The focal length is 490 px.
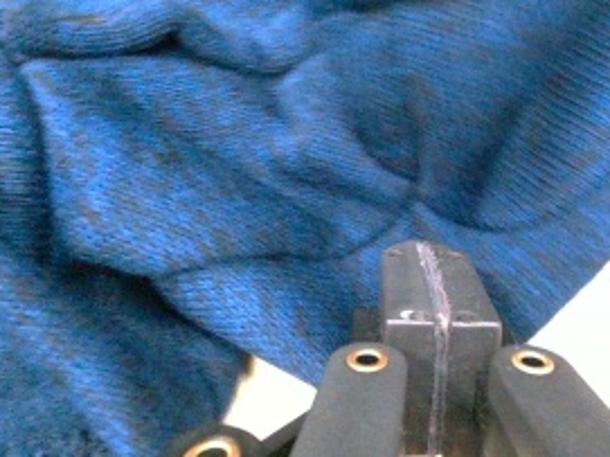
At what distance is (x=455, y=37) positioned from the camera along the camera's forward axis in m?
0.136

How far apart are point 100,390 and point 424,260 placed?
8.4 cm

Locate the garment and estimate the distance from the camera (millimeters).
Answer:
[174,178], 140 millimeters

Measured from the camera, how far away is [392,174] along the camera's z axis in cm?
14.6

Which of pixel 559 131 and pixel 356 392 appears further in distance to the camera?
pixel 559 131

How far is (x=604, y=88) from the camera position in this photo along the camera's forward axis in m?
0.117

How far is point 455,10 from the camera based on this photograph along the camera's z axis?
0.139m

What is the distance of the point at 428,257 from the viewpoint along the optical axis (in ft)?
0.340

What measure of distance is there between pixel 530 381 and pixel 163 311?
11.8 cm

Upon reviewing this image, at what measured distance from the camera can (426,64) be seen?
5.41 inches

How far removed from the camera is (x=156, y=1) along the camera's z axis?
0.520 ft

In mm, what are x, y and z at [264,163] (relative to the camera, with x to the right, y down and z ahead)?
(-11, -19, 146)

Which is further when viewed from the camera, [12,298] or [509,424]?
[12,298]

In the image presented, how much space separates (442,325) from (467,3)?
0.341 ft

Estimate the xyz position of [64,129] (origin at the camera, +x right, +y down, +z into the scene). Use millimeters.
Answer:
(-63, -26, 141)

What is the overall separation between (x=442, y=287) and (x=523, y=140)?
0.064 m

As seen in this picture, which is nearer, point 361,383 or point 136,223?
point 361,383

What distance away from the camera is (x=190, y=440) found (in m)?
0.063
